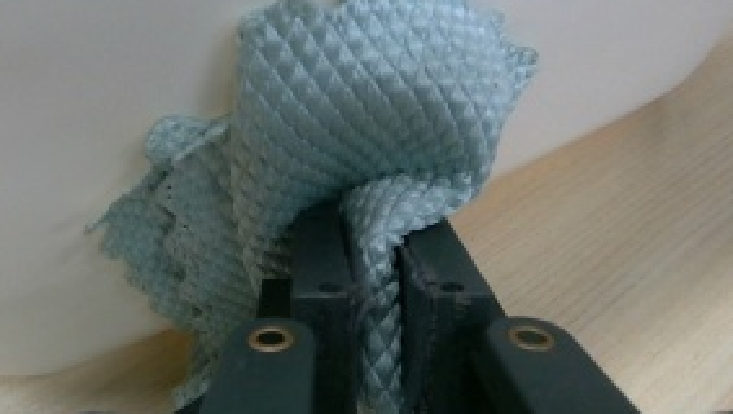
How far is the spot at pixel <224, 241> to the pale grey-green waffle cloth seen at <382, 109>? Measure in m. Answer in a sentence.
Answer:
The actual distance between the spot at pixel <224, 241> and the pale grey-green waffle cloth seen at <382, 109> is close to 0.036 metres.
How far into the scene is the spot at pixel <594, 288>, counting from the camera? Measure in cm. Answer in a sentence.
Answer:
The camera sees the spot at pixel <594, 288> at a depth of 15.7 centimetres.
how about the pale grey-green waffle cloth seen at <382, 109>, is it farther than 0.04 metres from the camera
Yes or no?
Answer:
Yes
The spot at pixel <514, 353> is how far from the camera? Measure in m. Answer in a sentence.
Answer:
The camera sees the spot at pixel <514, 353> at a depth of 0.068 metres.
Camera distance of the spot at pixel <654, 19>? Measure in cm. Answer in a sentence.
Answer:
The distance between the lens and the spot at pixel <654, 19> is 16.1 centimetres.
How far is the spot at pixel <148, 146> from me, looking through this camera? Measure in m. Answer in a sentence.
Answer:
Seen from the camera, the spot at pixel <148, 146> lies at a depth of 0.085 metres.
